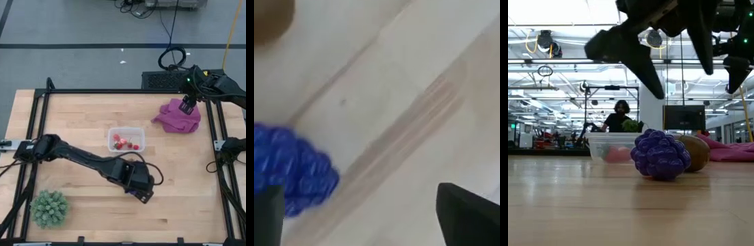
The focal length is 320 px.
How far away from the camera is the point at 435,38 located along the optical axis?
0.212 meters

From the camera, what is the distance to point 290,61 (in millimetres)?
180

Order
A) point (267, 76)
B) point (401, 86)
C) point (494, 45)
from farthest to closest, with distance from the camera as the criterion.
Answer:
1. point (494, 45)
2. point (401, 86)
3. point (267, 76)

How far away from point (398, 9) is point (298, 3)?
6.0 centimetres

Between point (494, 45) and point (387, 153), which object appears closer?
point (387, 153)

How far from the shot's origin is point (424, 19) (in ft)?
0.684

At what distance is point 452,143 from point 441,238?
0.219 ft

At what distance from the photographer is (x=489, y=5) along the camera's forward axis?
0.737ft

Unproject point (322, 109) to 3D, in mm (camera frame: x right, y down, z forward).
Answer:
(-32, -8, 189)

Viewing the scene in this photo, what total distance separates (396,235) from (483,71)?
0.404ft

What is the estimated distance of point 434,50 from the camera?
0.213m

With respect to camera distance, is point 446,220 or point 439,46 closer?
point 446,220

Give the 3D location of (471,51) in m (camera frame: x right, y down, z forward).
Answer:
(0.060, -0.046, 0.223)

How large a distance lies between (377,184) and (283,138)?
0.081 metres

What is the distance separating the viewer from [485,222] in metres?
0.080

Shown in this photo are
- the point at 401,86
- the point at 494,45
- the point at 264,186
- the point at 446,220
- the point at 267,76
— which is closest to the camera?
the point at 446,220

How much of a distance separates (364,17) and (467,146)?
0.358 feet

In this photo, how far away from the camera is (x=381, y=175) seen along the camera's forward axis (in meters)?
0.207

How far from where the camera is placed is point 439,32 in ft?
0.699

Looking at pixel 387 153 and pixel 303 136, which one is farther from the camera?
pixel 387 153

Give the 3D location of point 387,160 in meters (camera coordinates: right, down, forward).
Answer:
(0.006, 0.024, 0.207)

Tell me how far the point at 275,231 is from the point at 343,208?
0.373 feet

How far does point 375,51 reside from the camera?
0.650ft
